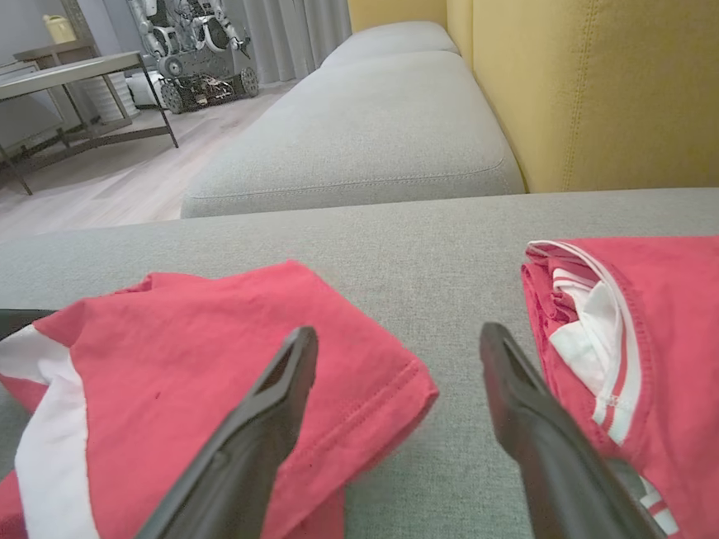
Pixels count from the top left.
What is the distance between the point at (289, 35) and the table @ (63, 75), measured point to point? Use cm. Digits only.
207.7
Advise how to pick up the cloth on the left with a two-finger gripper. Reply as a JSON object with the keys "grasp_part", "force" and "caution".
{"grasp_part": "the raised fold or corner nearest the gripper", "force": "gentle but firm pinch", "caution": "lift slowly so the fabric doesn't slip, and avoid pinching the sofa upholstery"}
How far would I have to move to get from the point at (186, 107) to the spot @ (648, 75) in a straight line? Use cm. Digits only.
328.1
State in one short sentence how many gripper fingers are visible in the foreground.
Two gripper fingers are visible.
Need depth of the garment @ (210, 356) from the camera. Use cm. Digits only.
18.7
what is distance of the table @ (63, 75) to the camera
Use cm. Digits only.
186.6
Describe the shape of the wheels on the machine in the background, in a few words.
Round, like thick discs.
